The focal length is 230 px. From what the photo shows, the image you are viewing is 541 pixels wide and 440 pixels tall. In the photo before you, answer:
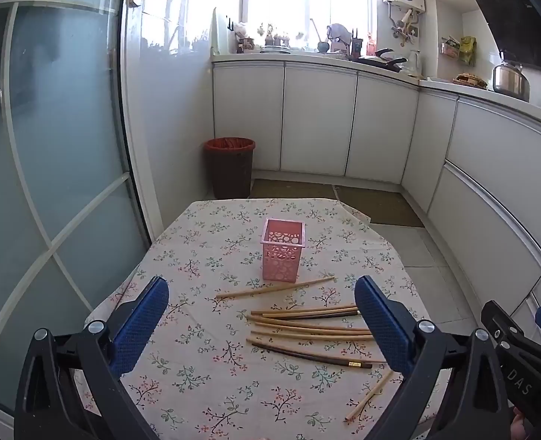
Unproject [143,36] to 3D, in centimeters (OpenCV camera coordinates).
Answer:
(-38.3, -56.0, 44.8)

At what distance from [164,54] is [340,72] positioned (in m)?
0.893

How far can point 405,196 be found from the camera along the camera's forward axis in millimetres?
1323

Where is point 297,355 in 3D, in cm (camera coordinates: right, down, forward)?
(4.4, 21.3, 31.6)

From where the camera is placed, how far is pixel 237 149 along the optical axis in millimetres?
1039

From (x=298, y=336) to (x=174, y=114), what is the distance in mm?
863

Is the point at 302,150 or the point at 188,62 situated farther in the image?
the point at 302,150

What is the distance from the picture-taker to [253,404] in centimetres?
24.5

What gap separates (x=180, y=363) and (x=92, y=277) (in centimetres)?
22.5

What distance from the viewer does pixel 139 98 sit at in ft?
1.294

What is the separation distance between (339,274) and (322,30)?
6.018 feet

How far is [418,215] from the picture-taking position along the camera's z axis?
1.163 metres

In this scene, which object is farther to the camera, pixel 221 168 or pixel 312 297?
pixel 221 168

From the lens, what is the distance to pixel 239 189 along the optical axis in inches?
47.30

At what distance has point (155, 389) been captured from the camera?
23.9cm

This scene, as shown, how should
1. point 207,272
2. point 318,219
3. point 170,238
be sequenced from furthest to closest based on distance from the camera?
point 318,219
point 170,238
point 207,272

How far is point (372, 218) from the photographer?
1139 mm
